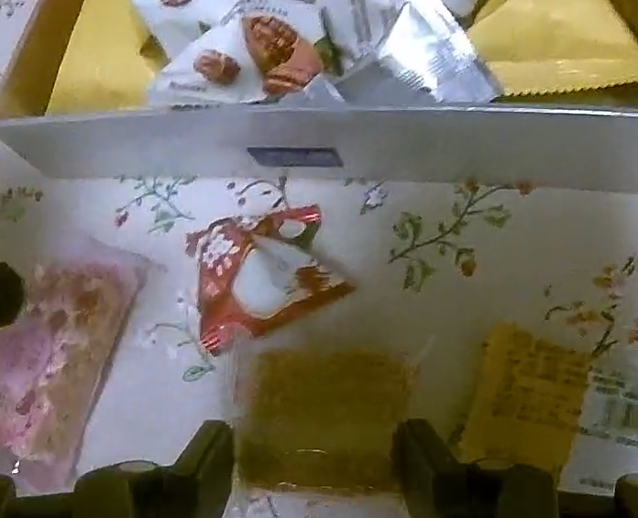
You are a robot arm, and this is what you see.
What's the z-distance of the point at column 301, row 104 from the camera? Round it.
20 centimeters.
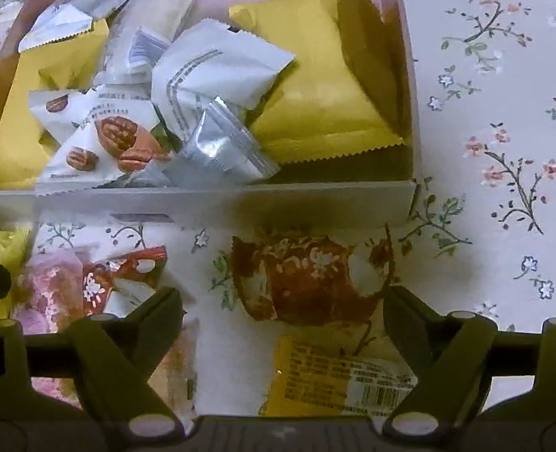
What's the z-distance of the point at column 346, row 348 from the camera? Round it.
19 centimeters.
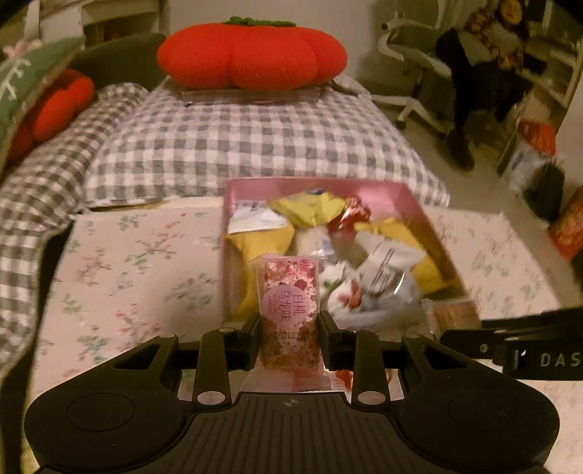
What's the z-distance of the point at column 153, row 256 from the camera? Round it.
29 centimeters.
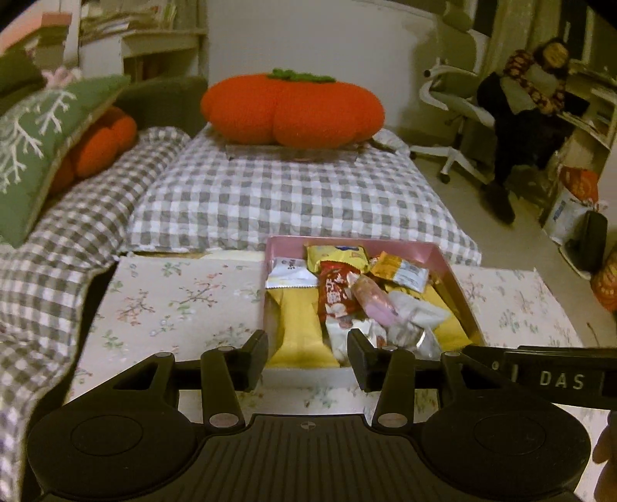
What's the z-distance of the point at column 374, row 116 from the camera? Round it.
48 centimeters.
